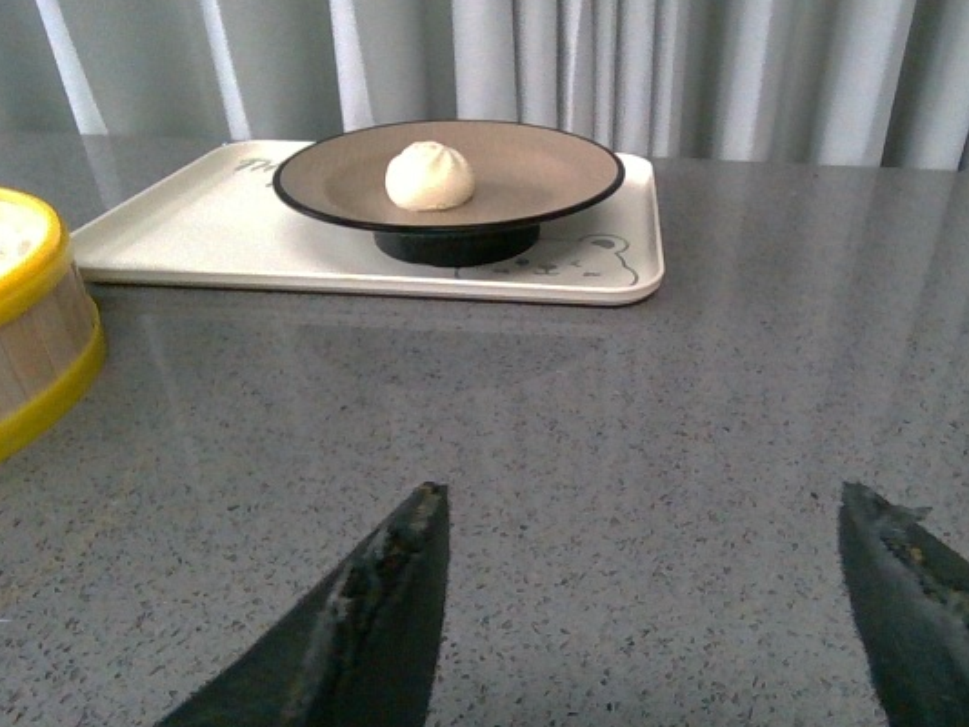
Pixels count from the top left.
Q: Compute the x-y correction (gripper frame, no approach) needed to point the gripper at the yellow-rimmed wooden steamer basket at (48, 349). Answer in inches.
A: Left 9.4 inches and down 3.6 inches.
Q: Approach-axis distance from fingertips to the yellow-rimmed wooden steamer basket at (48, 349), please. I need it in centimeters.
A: 19.5 centimeters.
